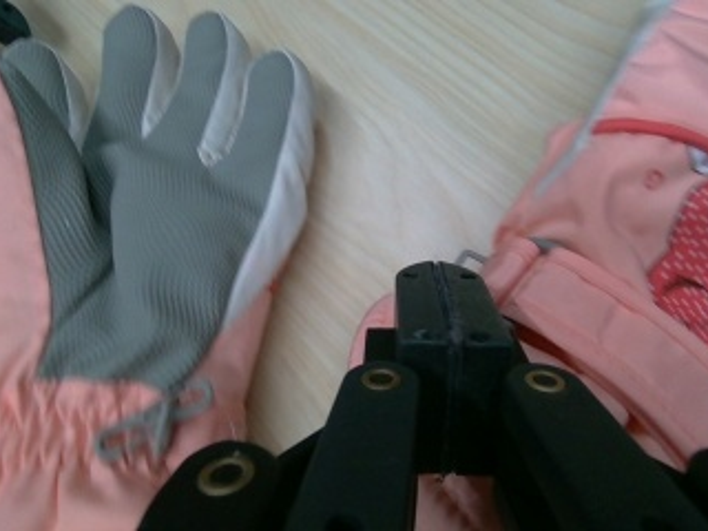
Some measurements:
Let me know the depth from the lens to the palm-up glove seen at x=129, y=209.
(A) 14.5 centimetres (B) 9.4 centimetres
A

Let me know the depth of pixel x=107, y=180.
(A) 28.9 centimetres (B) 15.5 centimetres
B

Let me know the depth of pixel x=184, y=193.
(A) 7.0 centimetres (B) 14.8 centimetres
B

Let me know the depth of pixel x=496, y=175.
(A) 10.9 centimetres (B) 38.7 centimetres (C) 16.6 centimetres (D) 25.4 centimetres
C

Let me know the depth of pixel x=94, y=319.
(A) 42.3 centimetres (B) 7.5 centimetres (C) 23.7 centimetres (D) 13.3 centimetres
D

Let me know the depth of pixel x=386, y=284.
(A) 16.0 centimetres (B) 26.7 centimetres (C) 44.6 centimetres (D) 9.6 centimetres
A

